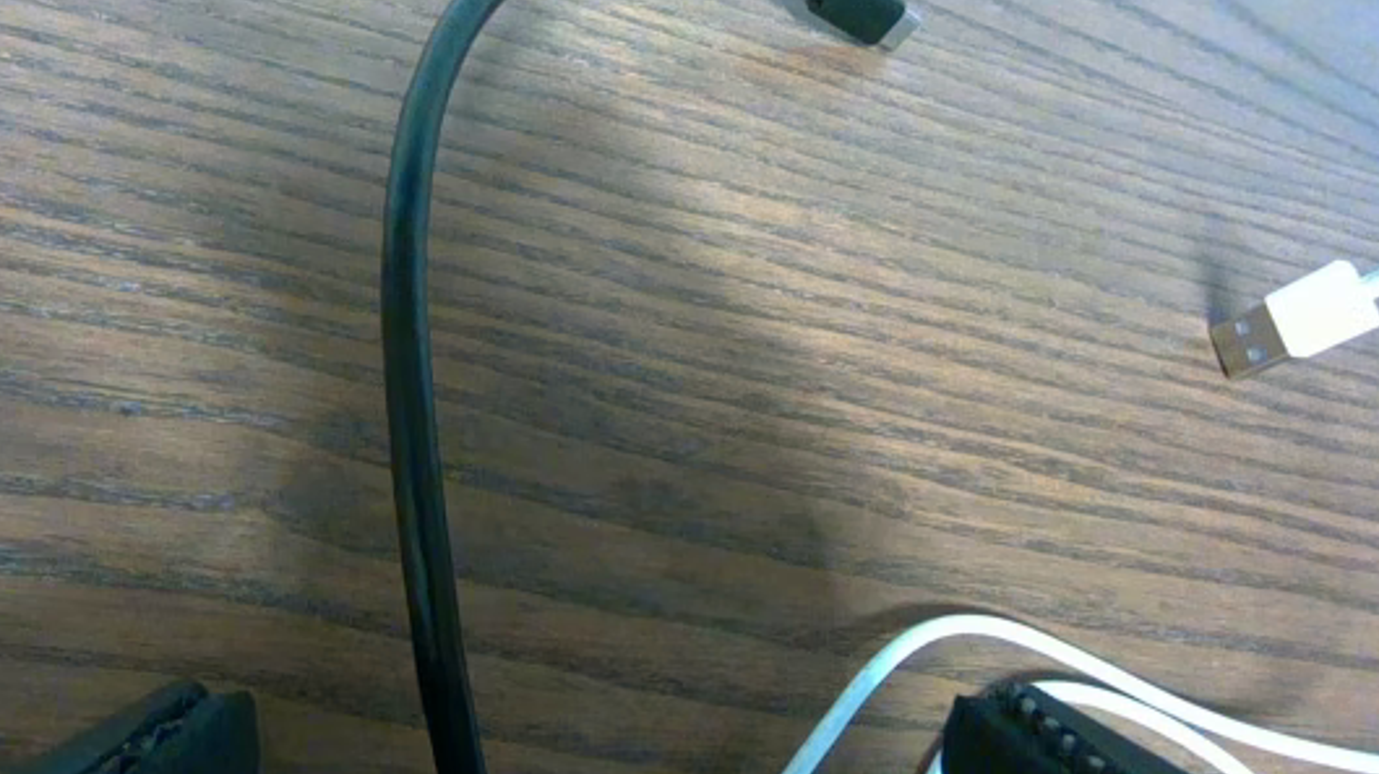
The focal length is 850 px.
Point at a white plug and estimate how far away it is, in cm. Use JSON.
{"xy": [1304, 316], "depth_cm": 17.3}
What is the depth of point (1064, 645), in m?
0.14
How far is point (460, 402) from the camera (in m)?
0.13
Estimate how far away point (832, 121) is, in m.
0.17
